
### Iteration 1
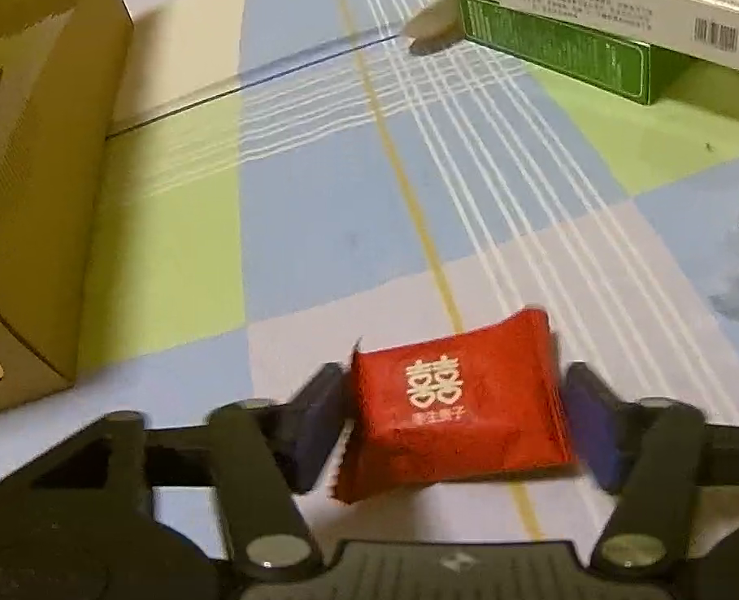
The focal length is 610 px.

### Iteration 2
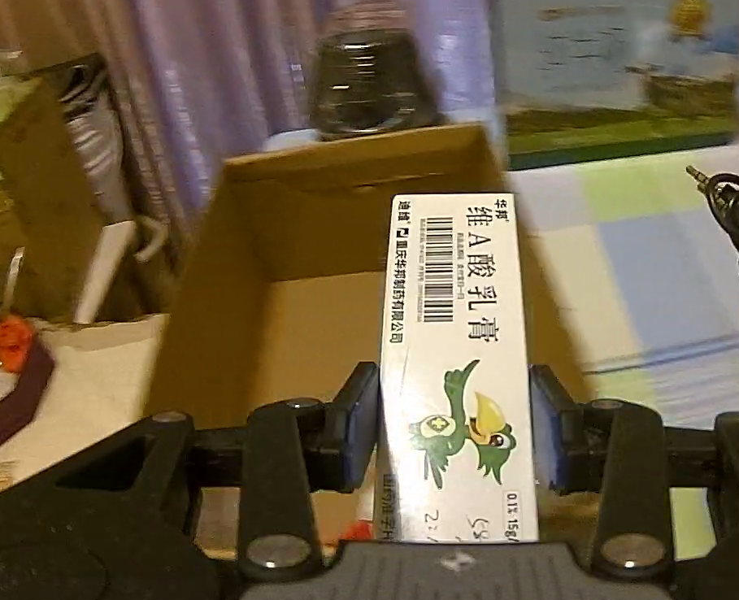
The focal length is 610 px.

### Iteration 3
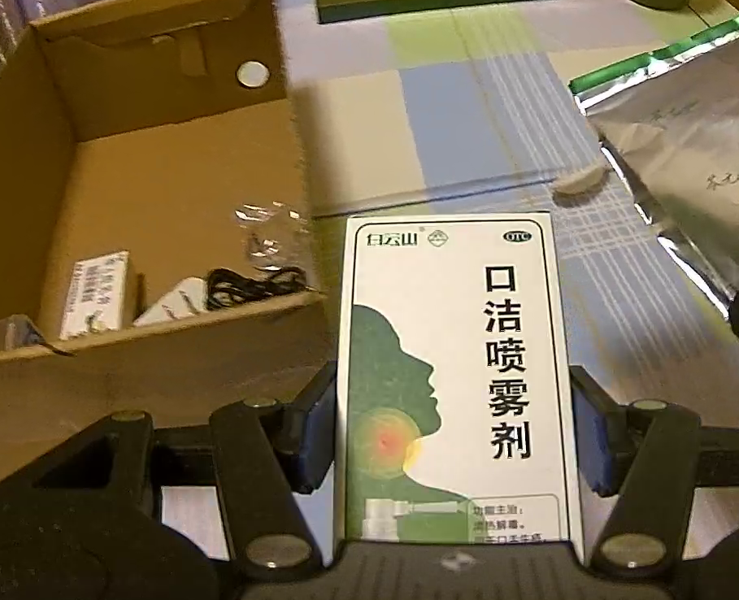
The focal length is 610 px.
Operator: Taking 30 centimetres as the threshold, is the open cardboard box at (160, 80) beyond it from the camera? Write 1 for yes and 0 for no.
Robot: 1
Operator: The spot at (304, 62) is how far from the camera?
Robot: 54.8 centimetres
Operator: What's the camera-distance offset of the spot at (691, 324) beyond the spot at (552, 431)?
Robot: 21.5 centimetres
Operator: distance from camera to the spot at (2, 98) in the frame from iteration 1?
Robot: 20.7 centimetres
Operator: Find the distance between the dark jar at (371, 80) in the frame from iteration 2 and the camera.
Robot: 51.3 centimetres
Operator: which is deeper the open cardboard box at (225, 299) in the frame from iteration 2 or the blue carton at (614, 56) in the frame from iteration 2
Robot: the blue carton
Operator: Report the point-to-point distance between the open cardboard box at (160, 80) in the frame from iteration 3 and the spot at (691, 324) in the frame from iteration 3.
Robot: 44.2 centimetres
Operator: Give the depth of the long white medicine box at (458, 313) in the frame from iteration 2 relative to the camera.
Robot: 14.4 centimetres
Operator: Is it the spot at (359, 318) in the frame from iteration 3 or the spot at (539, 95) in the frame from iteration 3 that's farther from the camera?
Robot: the spot at (539, 95) in the frame from iteration 3
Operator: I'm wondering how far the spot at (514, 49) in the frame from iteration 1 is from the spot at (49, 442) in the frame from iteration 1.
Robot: 26.7 centimetres
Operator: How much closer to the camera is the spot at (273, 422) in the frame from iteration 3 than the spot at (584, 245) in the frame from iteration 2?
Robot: 40.4 centimetres
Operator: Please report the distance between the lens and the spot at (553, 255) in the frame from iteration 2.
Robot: 50.8 centimetres
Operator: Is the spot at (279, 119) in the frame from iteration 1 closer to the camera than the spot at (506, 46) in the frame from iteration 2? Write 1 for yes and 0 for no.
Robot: 1
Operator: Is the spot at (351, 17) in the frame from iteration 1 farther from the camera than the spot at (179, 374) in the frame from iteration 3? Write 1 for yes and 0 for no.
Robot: 1
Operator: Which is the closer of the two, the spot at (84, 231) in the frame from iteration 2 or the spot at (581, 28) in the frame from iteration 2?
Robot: the spot at (581, 28) in the frame from iteration 2
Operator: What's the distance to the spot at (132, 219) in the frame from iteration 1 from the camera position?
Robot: 27.0 centimetres
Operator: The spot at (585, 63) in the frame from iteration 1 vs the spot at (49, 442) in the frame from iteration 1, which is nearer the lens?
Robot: the spot at (49, 442) in the frame from iteration 1
